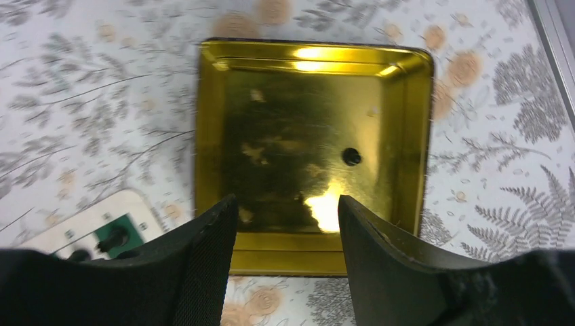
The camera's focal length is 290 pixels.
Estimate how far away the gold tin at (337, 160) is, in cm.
21.3
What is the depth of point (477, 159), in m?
0.271
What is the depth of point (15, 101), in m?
0.248
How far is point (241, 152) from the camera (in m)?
0.257
